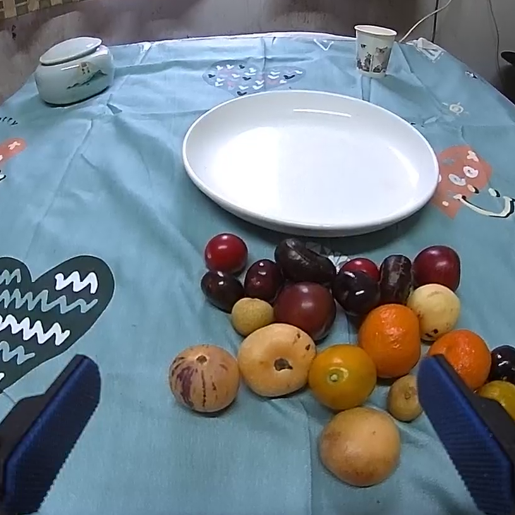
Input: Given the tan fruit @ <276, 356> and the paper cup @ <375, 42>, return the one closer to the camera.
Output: the tan fruit
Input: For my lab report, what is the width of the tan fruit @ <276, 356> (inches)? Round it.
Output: roughly 2 inches
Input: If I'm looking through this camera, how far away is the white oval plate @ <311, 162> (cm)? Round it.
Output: roughly 40 centimetres
